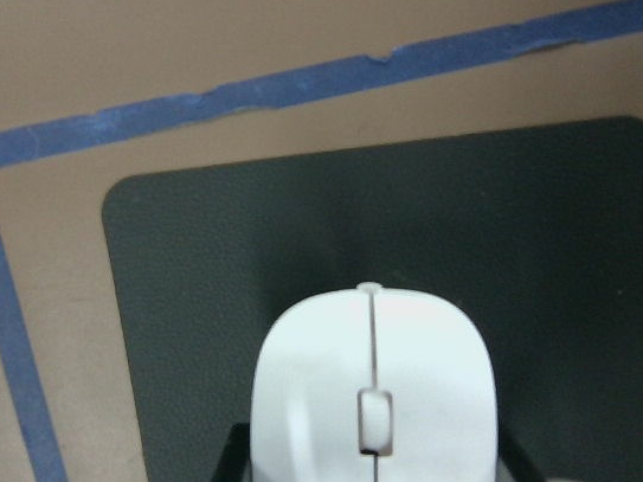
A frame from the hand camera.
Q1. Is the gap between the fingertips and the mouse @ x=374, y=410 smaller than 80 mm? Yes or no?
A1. yes

